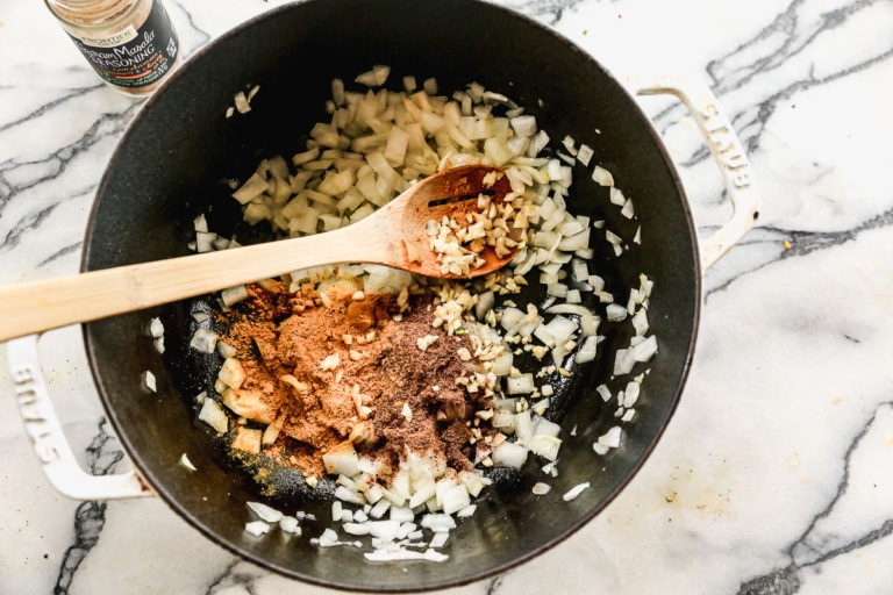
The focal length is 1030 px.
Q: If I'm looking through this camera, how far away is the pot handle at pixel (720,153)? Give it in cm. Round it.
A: I'd estimate 44 centimetres.
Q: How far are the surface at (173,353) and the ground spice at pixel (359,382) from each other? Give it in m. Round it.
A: Estimated: 0.09 metres.
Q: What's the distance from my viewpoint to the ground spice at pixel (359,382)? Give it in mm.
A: 491 millimetres, roughly.
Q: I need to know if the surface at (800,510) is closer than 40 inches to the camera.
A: yep
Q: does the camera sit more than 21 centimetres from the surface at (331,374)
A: yep
